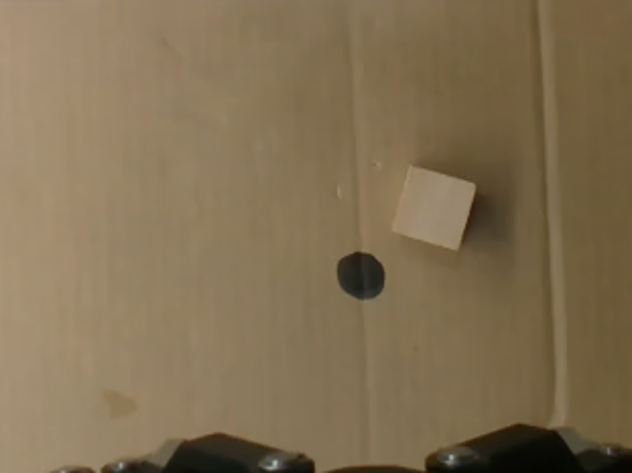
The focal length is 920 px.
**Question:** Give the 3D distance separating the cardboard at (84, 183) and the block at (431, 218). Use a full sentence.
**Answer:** The straight-line distance between the cardboard at (84, 183) and the block at (431, 218) is 158 millimeters.

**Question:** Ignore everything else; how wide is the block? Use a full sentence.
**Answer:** The width across the block works out to 31 millimeters.

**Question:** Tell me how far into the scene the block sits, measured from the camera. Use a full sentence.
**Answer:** The camera is separated from the block by 391 millimeters.

